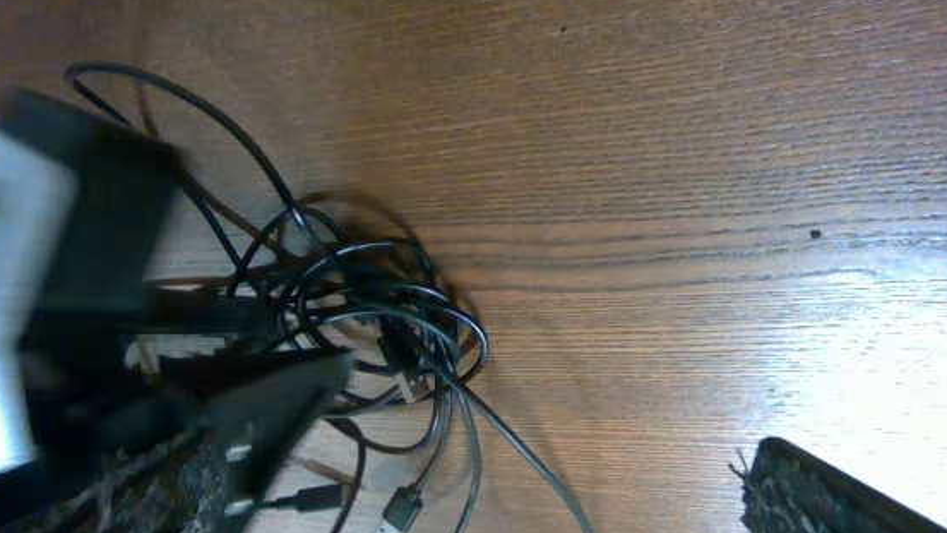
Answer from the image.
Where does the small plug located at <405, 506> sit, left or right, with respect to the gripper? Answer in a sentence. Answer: With respect to the fingers, the small plug located at <405, 506> is located on the left.
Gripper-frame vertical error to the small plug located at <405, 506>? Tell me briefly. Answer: It's 15.8 cm down.
